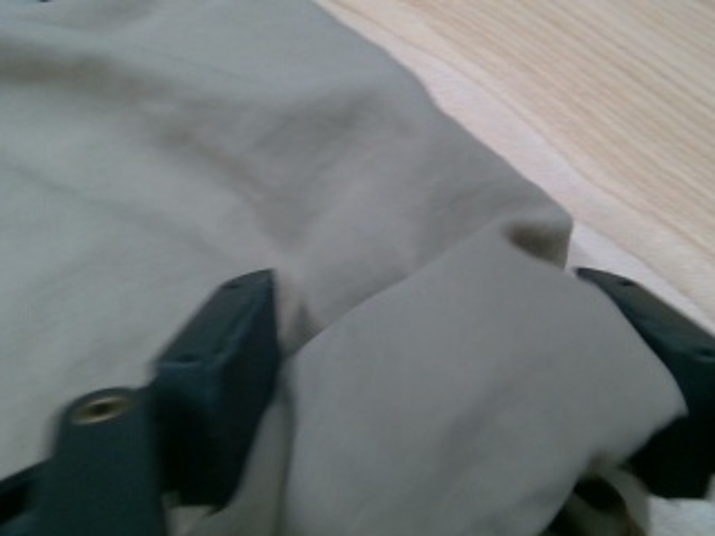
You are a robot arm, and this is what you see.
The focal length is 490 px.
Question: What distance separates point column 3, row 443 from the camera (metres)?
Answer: Roughly 0.094 metres from the viewpoint.

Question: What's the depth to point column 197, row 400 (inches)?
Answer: Close to 2.6 inches.

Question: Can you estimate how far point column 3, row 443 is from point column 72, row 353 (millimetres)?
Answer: approx 19 millimetres

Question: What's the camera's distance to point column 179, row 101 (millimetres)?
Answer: About 144 millimetres.

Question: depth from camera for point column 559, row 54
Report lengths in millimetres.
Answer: The camera is 145 millimetres from point column 559, row 54.

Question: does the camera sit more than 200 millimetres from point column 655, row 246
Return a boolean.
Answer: False

